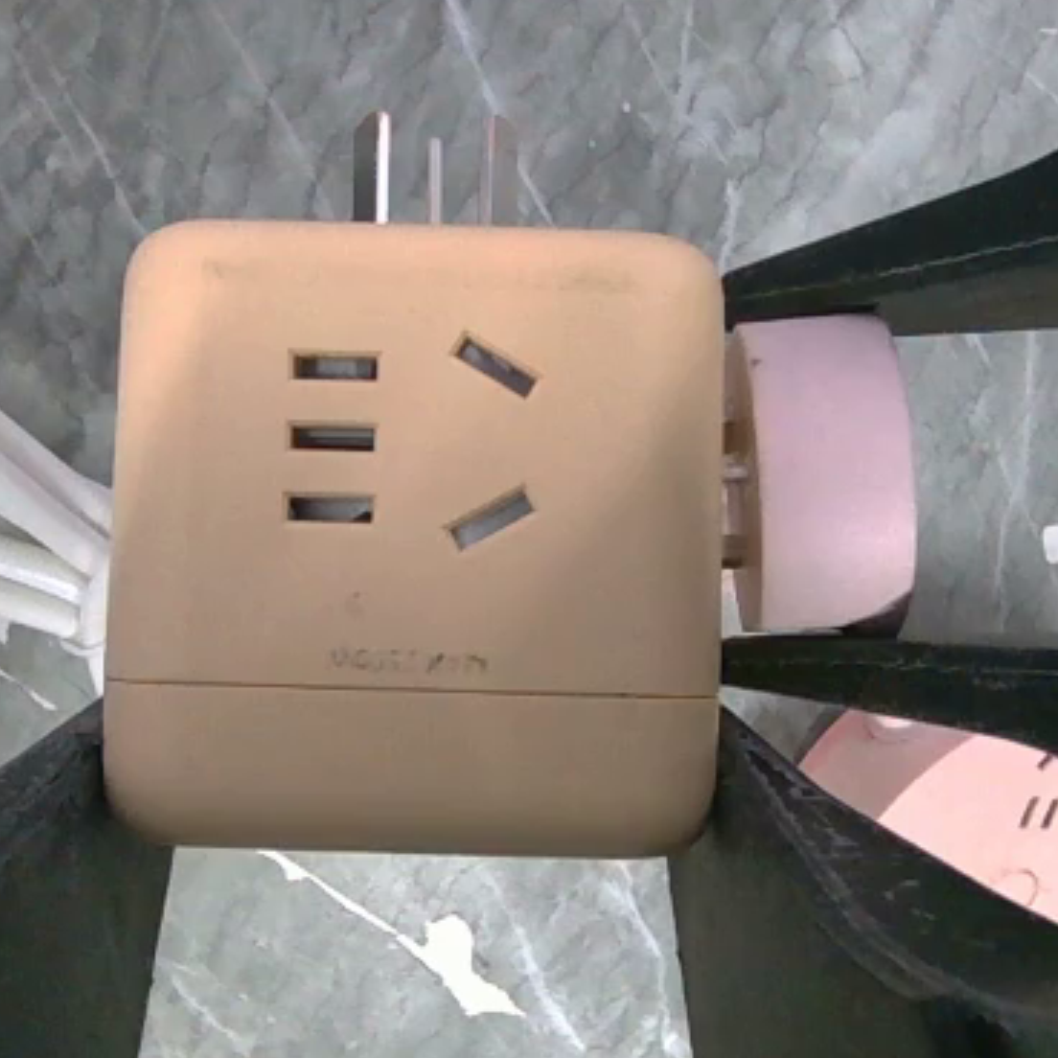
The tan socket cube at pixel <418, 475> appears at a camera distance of 112 mm.
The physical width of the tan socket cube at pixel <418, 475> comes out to 54 mm.
